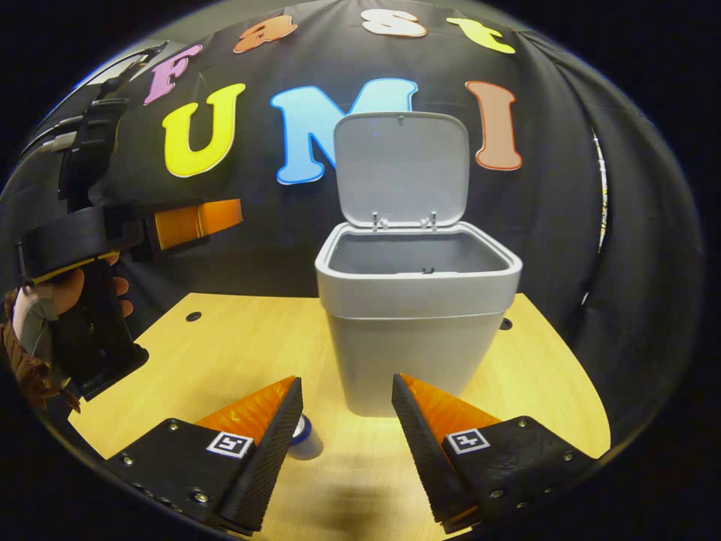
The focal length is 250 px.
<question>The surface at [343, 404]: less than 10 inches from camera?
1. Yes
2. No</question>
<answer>2.</answer>
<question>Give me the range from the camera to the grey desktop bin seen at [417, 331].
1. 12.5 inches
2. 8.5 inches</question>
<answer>2.</answer>
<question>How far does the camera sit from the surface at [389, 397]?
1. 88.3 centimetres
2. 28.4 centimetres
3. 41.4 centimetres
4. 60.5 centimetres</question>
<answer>2.</answer>
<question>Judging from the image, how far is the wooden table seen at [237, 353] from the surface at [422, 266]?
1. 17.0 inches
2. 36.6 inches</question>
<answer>1.</answer>
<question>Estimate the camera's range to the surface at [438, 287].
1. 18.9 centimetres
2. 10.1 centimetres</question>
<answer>1.</answer>
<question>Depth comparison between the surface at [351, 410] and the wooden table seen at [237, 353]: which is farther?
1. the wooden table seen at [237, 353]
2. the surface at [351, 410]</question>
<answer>1.</answer>
